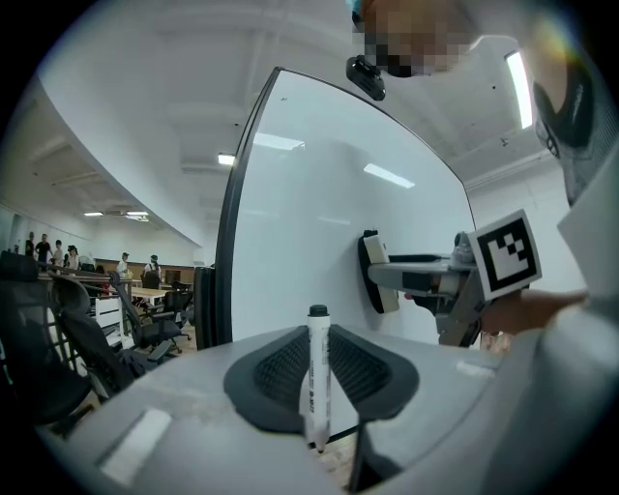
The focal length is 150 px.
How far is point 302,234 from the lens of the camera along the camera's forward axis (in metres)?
0.191

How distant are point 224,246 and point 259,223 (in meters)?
0.049

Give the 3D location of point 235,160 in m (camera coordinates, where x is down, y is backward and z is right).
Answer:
(-0.124, -0.171, -0.104)

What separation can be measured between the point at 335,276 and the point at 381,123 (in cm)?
49.2

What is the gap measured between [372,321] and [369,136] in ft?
1.343

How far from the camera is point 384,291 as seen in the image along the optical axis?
17.8 centimetres

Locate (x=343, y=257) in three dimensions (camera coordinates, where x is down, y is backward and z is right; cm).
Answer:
(1.2, -20.8, 4.8)

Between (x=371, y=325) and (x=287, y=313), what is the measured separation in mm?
138

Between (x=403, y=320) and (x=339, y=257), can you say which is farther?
(x=403, y=320)

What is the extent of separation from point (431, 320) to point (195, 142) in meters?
3.612

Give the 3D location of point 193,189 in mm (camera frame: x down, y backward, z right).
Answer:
(-1434, -2832, -2826)

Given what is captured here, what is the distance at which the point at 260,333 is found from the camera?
15.2 centimetres

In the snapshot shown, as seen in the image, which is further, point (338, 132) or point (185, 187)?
point (185, 187)

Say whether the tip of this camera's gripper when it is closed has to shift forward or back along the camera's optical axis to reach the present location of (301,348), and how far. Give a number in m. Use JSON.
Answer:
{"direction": "back", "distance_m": 0.019}

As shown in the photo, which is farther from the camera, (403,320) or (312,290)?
(403,320)

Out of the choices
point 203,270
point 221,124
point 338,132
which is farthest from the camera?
point 221,124

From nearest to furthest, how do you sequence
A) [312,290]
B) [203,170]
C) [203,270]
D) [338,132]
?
[203,270] → [312,290] → [338,132] → [203,170]

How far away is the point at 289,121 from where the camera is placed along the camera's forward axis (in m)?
0.218

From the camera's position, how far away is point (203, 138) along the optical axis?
1.880 meters

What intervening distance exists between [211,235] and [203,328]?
4759mm

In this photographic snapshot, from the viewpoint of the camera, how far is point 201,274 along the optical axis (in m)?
0.129

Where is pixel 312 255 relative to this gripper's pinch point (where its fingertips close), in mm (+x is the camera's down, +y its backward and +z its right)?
(-45, -81, -5)

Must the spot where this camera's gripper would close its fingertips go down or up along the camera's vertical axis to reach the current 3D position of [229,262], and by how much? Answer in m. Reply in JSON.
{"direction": "up", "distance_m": 0.038}

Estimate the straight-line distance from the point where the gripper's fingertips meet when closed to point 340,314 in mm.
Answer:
97

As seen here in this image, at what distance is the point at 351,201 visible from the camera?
231mm

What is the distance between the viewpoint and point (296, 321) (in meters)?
0.170

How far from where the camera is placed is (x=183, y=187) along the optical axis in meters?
2.578
